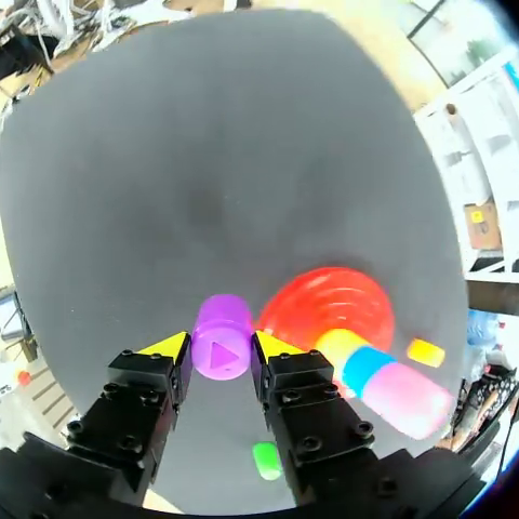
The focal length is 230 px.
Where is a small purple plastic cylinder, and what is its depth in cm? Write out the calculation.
Location: (222, 328)
Opposite edges: (191, 337), (250, 337)
Apparent size = 250 - 191 = 59 px
Physical size ≈ 2.8 cm
Distance = focal length * physical size / apparent size = 230 * 2.8 / 59 = 10.9 cm
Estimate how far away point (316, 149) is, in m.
0.228
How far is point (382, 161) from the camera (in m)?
0.236
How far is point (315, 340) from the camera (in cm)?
20.4
